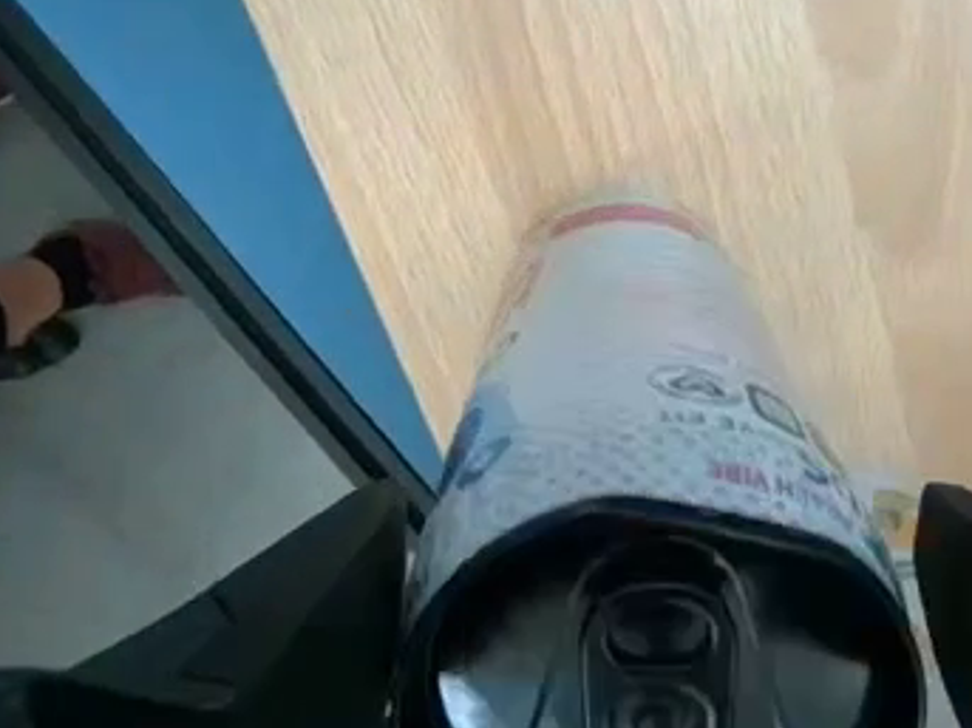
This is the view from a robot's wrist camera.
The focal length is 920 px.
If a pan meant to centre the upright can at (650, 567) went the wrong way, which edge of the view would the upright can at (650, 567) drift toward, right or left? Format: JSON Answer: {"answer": "right"}
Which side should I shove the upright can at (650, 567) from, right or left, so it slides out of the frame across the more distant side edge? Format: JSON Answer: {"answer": "right"}
